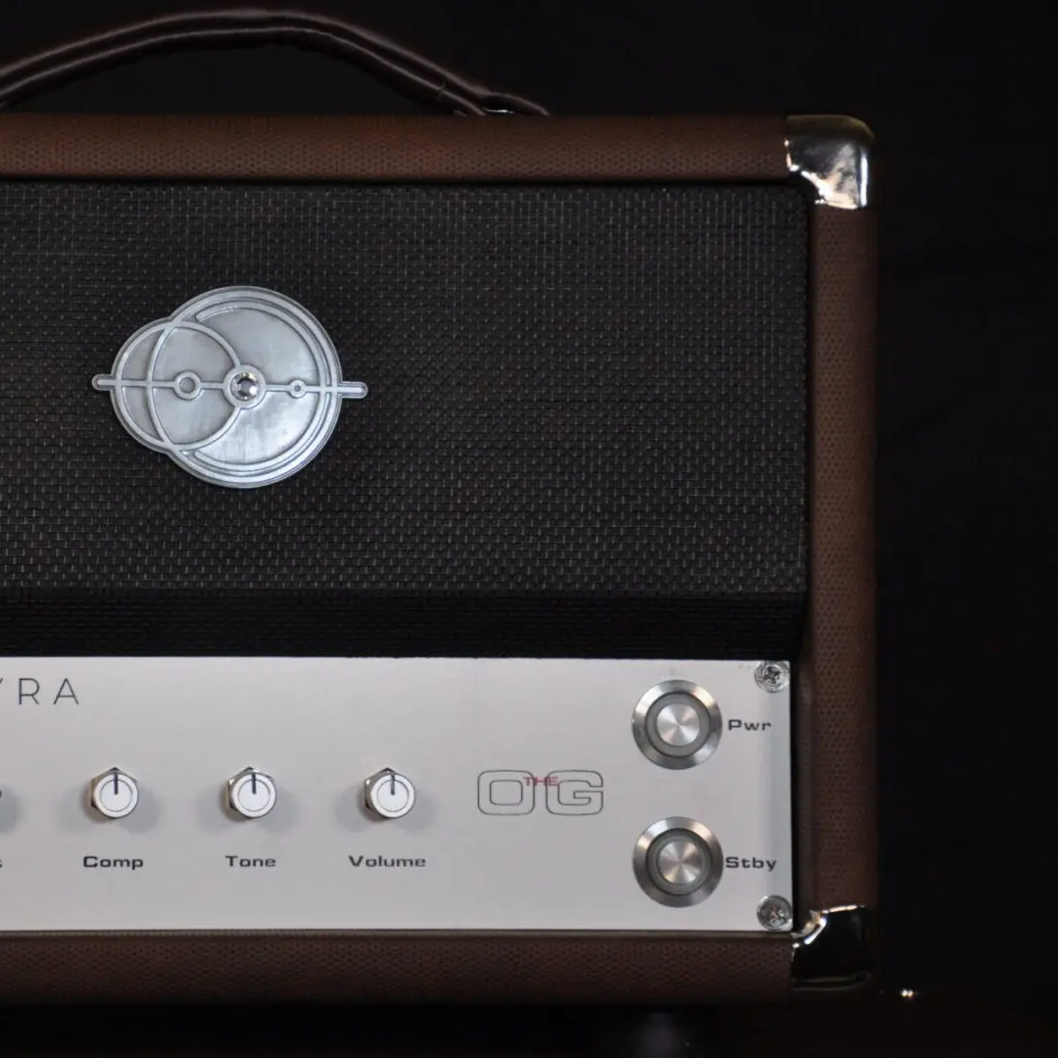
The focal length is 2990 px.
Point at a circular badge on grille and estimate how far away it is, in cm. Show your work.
Location: (231, 386)
Edge pixels: (95, 383), (365, 389)
Span in pixels = √((365 − 95)² + (389 − 383)²) = 270 px
Physical span ≈ 7.1 cm
Distance from the camera = focal length × physical span / span in pixels = 2990 × 7.1 / 270 = 78.6 cm
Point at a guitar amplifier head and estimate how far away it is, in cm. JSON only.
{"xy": [241, 559], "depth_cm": 78.1}
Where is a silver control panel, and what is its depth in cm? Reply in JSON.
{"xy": [240, 793], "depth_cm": 78.5}
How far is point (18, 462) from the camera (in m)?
0.78
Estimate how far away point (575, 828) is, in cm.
79.4
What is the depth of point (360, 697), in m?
0.79
